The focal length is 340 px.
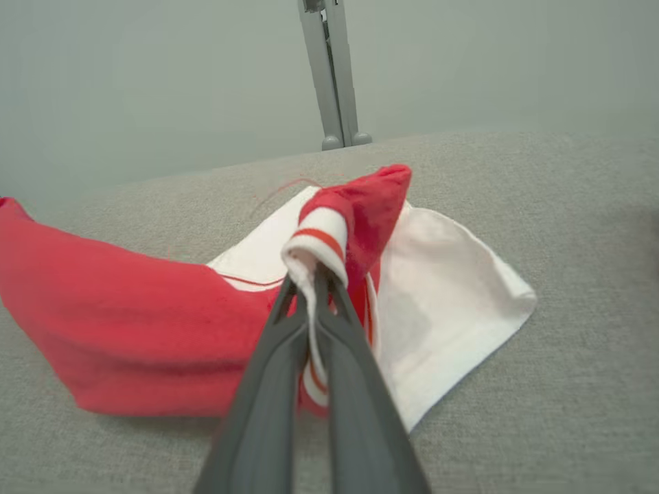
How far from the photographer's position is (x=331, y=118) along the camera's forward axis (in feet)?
2.324

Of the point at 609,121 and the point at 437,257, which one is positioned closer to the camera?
the point at 437,257

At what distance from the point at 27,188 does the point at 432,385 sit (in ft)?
3.806

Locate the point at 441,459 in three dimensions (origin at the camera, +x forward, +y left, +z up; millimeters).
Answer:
(141, -45, -87)

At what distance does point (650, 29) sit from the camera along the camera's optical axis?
1.857 ft

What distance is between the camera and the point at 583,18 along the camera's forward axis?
564 millimetres

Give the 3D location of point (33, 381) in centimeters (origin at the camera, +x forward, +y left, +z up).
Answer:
(20.0, 19.2, -8.8)

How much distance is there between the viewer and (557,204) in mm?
243

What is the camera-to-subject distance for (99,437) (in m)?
0.168

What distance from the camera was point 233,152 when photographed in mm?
768

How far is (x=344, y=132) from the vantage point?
0.724 m

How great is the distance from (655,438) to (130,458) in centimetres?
22.9

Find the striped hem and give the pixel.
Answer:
(317,241)

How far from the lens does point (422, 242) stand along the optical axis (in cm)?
21.7

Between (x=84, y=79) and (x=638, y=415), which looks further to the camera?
(x=84, y=79)

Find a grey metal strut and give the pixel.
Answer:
[334, 76]

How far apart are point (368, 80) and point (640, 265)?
570 millimetres

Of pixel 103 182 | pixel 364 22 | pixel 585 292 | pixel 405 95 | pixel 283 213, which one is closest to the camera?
pixel 585 292

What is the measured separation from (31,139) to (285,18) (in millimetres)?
698
